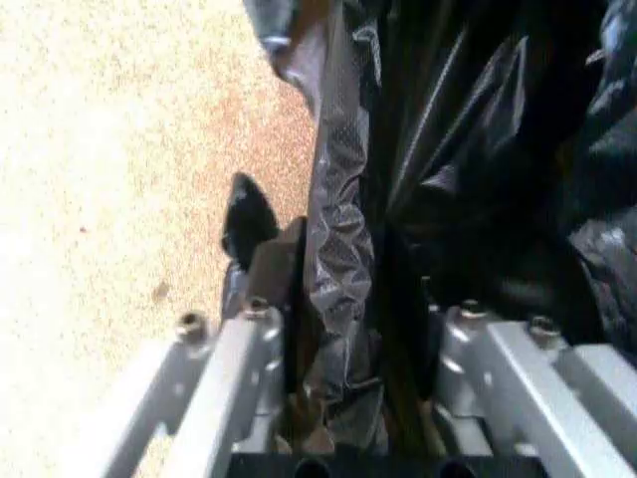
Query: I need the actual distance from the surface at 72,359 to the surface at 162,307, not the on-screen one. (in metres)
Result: Best guess: 0.090 metres.
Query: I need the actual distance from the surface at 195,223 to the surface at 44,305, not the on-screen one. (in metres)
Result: Best guess: 0.153 metres.
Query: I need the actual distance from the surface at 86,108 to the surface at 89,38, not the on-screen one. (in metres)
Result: Best guess: 0.060 metres.
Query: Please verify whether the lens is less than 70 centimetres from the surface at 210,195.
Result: yep
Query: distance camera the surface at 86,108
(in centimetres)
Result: 33.6 centimetres.
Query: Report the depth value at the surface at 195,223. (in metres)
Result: Close to 0.328 metres.
